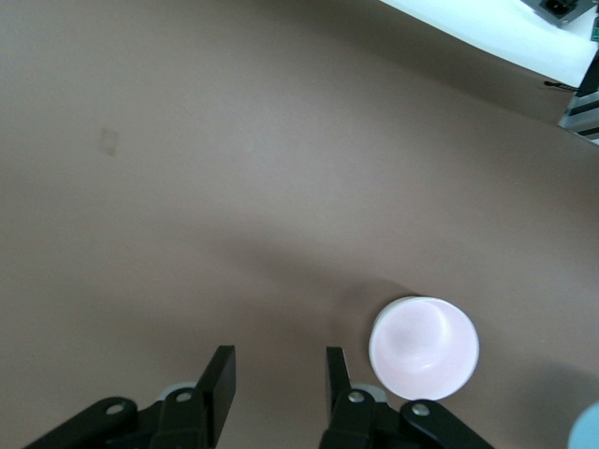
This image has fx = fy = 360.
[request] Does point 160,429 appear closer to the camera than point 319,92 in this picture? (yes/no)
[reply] yes
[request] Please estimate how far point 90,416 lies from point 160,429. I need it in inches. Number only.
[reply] 1.0
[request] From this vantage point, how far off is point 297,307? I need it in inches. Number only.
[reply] 17.6
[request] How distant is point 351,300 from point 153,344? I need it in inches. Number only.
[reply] 10.0
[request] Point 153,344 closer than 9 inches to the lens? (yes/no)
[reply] no
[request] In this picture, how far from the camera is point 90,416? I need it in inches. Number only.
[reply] 4.1
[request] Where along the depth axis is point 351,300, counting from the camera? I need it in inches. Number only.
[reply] 17.6
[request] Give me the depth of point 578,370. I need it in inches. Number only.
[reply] 17.9
